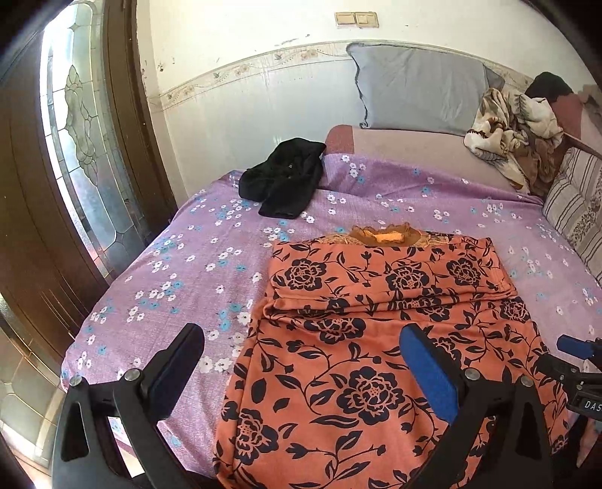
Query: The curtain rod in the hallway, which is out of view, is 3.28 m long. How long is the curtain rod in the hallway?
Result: 3.28 m
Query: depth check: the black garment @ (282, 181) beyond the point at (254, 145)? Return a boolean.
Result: false
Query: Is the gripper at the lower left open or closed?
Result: Open
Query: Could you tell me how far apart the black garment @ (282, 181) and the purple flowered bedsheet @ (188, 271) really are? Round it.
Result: Roughly 14 inches.
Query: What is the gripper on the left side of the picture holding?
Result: Nothing
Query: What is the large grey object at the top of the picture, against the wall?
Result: A pillow
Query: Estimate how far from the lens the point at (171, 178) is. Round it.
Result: It's about 42 inches away.
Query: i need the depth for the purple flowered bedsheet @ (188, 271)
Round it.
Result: Roughly 19 inches.
